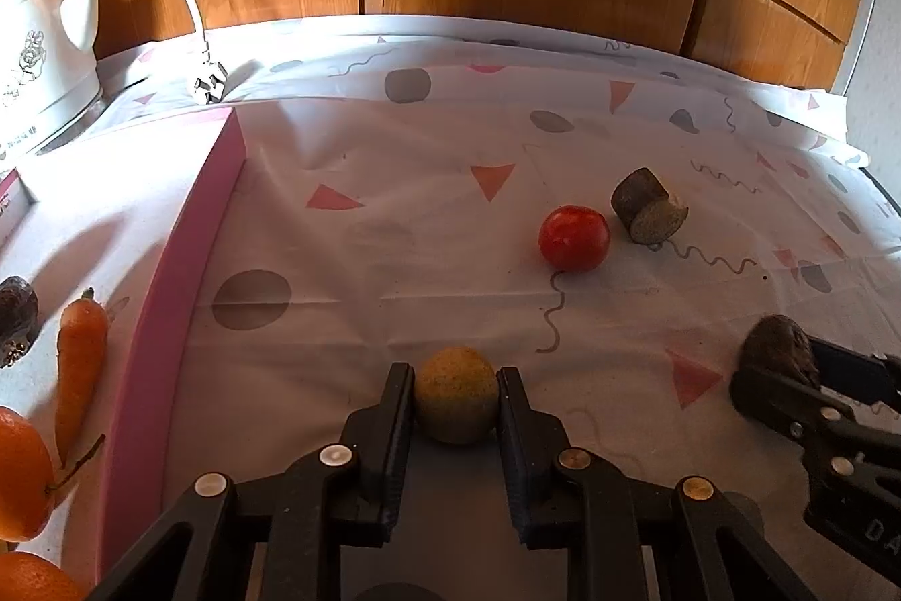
width (the yellowish round fruit at <456, 395>) - 0.022m
estimated 3D distance, the patterned tablecloth at <388, 239> to the pink-rimmed tray at <173, 313> - 0.089m
nearer the camera, the brown cut chunk at <648, 205> or the yellowish round fruit at <456, 395> - The yellowish round fruit
Euclidean the yellowish round fruit at <456, 395>–the brown cut chunk at <648, 205> - 0.127m
camera proximity the pink-rimmed tray at <173, 313> vs the red tomato at <574, 237> - The pink-rimmed tray
